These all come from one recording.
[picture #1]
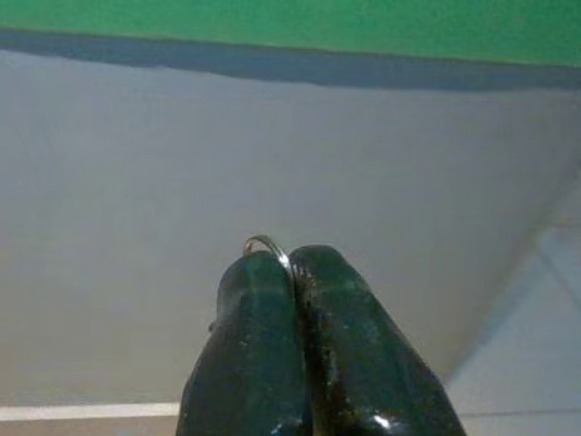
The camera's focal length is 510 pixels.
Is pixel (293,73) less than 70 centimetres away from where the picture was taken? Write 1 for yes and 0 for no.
1
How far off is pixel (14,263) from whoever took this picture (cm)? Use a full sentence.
The z-distance from the camera to pixel (14,263) is 49.7 centimetres.
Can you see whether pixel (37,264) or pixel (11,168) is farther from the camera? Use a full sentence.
Between pixel (37,264) and pixel (11,168), the object deeper in the scene is pixel (37,264).
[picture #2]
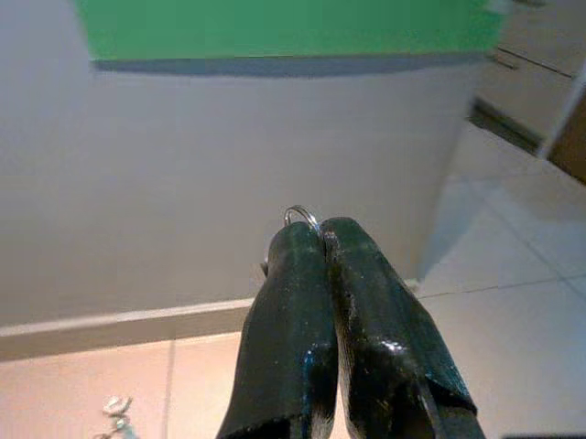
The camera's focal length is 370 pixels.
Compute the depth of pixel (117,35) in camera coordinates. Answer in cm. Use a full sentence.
Pixel (117,35) lies at roughly 45.4 centimetres from the camera.
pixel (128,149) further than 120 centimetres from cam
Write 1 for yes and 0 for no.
0
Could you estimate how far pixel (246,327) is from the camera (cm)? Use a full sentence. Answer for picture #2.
From the lens, pixel (246,327) is about 6.5 centimetres away.
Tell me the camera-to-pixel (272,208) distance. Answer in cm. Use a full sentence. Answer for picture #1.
Pixel (272,208) has a depth from the camera of 48.8 centimetres.
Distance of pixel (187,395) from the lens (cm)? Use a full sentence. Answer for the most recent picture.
Along the camera's viewing axis, pixel (187,395) is 77.1 centimetres out.
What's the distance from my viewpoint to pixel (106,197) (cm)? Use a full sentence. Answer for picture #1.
Pixel (106,197) is at a depth of 45.4 centimetres.
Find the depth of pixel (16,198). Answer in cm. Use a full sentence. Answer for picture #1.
Pixel (16,198) has a depth from the camera of 44.3 centimetres.
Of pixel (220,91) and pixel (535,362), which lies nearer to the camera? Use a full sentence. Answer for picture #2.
For pixel (220,91) versus pixel (535,362), closer to the camera is pixel (220,91).
